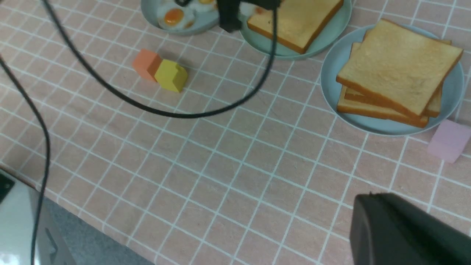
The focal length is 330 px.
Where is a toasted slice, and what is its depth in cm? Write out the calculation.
Location: (398, 68)
Edges: (361, 45), (438, 85)
Size in pixels = √((438 − 361)² + (85 − 45)²) = 87 px
True size ≈ 10.9 cm
Depth = focal length × true size / size in pixels = 330 × 10.9 / 87 = 41.3 cm
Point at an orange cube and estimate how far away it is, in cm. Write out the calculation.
Location: (146, 63)
Edges: (142, 77), (151, 51)
Size in pixels = √((151 − 142)² + (77 − 51)²) = 28 px
True size ≈ 4.7 cm
Depth = focal length × true size / size in pixels = 330 × 4.7 / 28 = 55.4 cm
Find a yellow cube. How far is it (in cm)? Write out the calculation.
Location: (170, 76)
Edges: (157, 69), (184, 82)
Size in pixels = √((184 − 157)² + (82 − 69)²) = 30 px
True size ≈ 4.7 cm
Depth = focal length × true size / size in pixels = 330 × 4.7 / 30 = 51.7 cm
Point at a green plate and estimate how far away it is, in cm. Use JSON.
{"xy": [259, 41], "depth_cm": 55.8}
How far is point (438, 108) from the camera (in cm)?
42.1
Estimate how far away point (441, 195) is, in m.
0.413
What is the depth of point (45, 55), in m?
0.639
